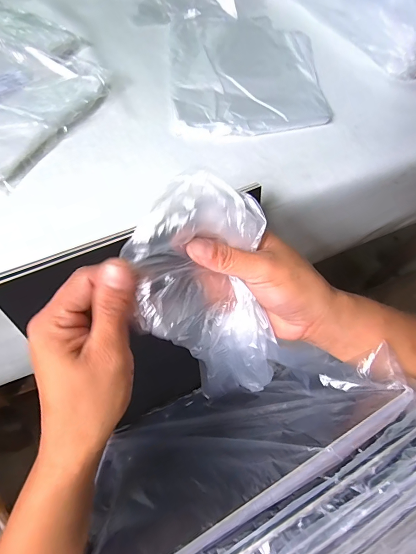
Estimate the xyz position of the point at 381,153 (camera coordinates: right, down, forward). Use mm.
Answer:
(215, -153, 426)

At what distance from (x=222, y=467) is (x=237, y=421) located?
7.5cm

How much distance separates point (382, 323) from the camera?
0.842 feet

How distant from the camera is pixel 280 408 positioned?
309 mm

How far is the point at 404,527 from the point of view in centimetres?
21.6

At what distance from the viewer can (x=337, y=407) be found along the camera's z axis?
0.261 meters

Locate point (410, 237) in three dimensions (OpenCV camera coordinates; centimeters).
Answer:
(82.8, -16.0, 140.0)

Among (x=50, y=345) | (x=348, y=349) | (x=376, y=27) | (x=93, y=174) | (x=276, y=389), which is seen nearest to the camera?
(x=50, y=345)

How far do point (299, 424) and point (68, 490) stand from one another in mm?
166

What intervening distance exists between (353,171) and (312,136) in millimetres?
73

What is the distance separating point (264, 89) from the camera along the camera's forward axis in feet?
1.581

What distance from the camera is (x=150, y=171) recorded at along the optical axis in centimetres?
39.0

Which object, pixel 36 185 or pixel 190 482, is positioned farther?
pixel 36 185

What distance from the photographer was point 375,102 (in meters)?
0.492

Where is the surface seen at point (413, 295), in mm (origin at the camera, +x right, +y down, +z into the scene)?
(668, 60, 1117)

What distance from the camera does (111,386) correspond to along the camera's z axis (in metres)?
0.197

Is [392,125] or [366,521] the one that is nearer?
[366,521]

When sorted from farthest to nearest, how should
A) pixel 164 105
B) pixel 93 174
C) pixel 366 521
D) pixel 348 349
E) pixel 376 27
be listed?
pixel 376 27
pixel 164 105
pixel 93 174
pixel 348 349
pixel 366 521

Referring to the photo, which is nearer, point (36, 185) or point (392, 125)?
point (36, 185)

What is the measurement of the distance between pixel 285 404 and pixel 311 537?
0.109 meters

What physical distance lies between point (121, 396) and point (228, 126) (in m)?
0.347

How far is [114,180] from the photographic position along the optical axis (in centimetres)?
38.3

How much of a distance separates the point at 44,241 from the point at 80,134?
0.159 metres
